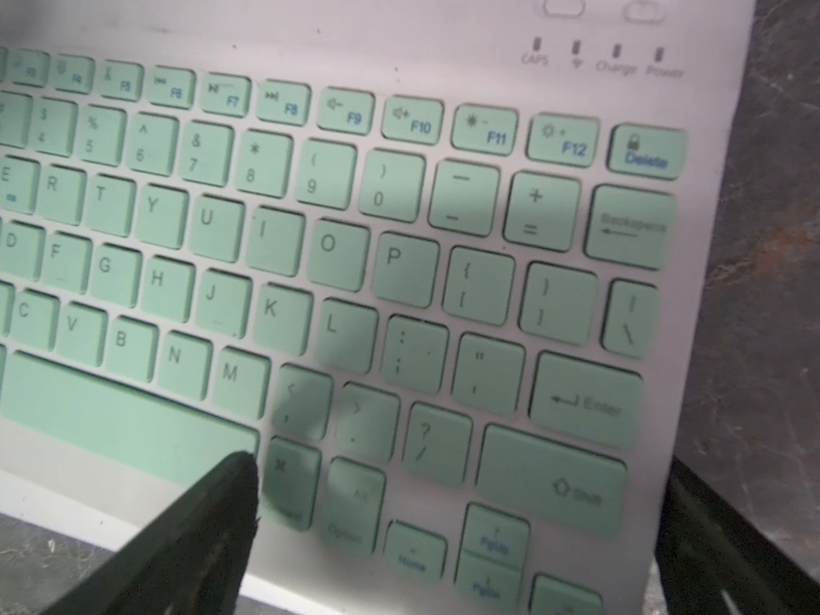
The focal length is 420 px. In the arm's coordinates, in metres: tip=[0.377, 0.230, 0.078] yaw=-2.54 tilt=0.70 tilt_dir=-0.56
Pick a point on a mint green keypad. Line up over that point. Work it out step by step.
Mint green keypad: at (391, 182)
Going straight down, the gripper lands at: (452, 486)
Offset right in the image ~ -0.010 m
Offset up in the image ~ 0.064 m
Image right, in the arm's axes = (cos(yaw), sin(yaw)) = (cos(-2.54), sin(-2.54)) = (-0.824, -0.566)
Image up, in the arm's axes = (-sin(yaw), cos(yaw)) = (0.566, -0.824)
Move = offset right * image right + offset up * image up = -0.010 * (-0.824, -0.566) + 0.064 * (0.566, -0.824) = (0.044, -0.047) m
New position = tip + move = (0.377, 0.230) + (0.044, -0.047) = (0.421, 0.183) m
Length of the move = sqrt(0.044**2 + (-0.047)**2) = 0.064 m
Lined up already (within 0.02 m)? 0.064 >= 0.02, so no
